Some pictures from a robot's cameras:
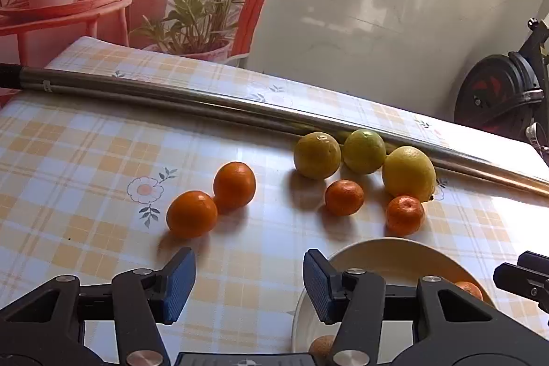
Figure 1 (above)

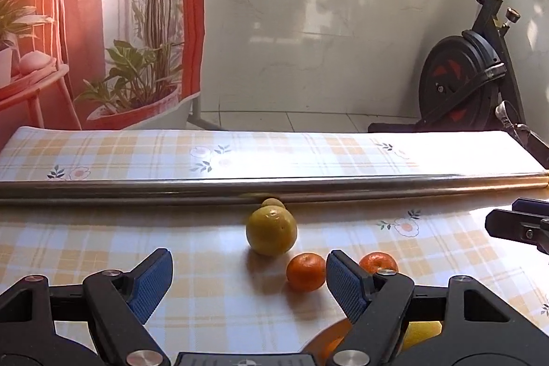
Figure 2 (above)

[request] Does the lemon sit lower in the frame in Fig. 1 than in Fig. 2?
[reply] no
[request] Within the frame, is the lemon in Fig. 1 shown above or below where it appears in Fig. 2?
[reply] above
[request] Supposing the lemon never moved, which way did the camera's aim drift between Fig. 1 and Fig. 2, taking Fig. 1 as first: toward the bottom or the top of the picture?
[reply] the top
